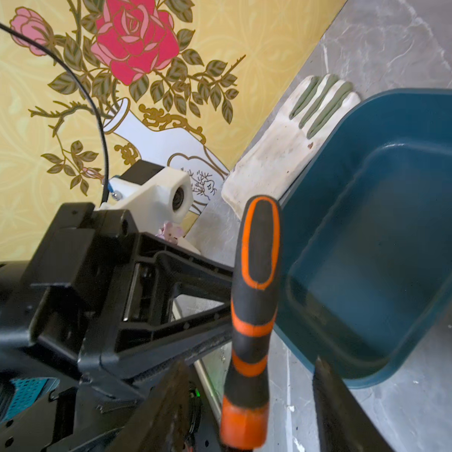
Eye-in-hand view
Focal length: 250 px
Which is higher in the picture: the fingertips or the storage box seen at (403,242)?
The storage box seen at (403,242)
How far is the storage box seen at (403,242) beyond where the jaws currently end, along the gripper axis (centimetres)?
About 15cm
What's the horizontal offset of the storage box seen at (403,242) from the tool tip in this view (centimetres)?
15cm right
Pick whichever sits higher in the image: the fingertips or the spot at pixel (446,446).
The fingertips
